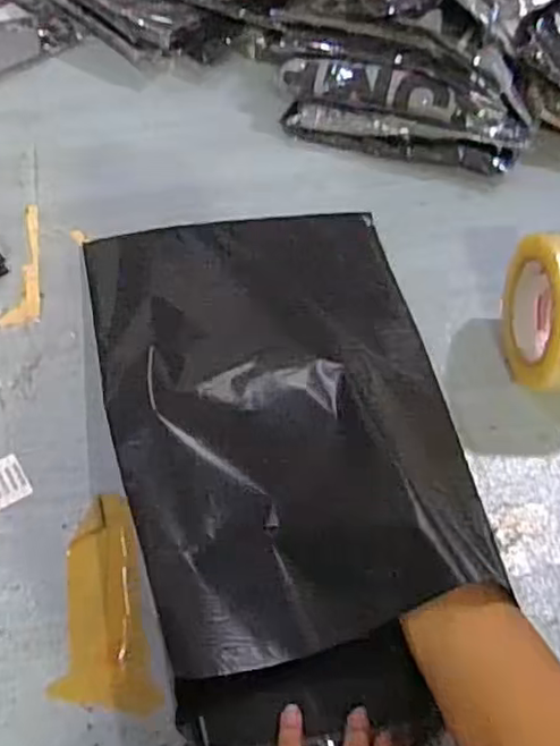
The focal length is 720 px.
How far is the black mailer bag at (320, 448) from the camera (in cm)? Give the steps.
Edge pixels: (199, 222), (318, 654)
Real size ≈ 32.9 cm
Size in the image = √((318 − 199)² + (654 − 222)²) = 448 px
Depth = focal length × real size ÷ size in the image = 720 × 32.9 ÷ 448 = 52.9 cm
